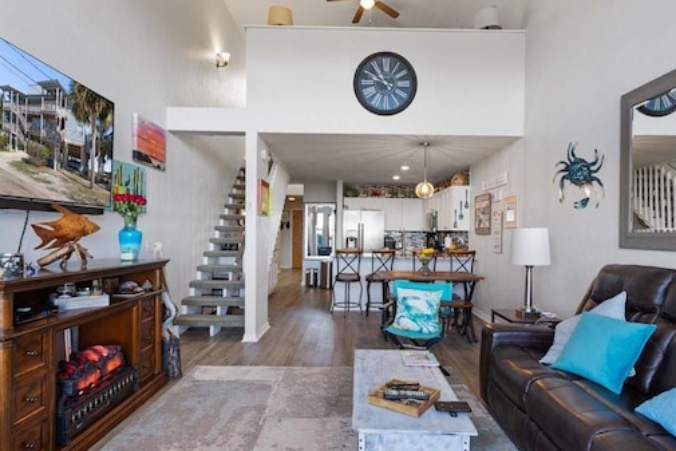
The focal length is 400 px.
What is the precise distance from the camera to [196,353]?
426 centimetres

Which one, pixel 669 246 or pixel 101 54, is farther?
pixel 101 54

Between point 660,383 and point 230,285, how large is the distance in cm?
455

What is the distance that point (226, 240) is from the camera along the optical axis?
6319 mm

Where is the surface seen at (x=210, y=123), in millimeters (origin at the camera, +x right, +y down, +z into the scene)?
(-1505, -1209, 4927)

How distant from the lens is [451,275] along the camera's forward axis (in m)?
5.50

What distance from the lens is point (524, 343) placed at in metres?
2.73

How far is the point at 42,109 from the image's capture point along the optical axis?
2738 mm

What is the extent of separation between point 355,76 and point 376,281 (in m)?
2.90

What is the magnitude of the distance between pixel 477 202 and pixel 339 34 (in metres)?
3.48

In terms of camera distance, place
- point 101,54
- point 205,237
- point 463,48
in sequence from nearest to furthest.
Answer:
1. point 101,54
2. point 463,48
3. point 205,237

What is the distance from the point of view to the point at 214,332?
5067 mm

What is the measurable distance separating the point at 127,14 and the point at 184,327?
3.48 m

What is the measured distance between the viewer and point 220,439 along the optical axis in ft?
8.09

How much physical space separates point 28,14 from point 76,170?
103 centimetres

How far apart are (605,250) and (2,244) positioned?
164 inches

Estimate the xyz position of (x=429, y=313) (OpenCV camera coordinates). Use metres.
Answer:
(0.91, 0.88, 3.94)

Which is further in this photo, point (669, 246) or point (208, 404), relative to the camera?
point (208, 404)

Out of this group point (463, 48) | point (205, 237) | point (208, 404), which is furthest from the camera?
point (205, 237)

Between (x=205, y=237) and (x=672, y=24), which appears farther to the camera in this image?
(x=205, y=237)

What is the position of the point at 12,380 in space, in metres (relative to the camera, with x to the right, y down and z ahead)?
(-1.50, 0.72, 1.93)

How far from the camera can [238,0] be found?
6919 millimetres

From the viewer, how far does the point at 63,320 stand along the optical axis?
7.49ft
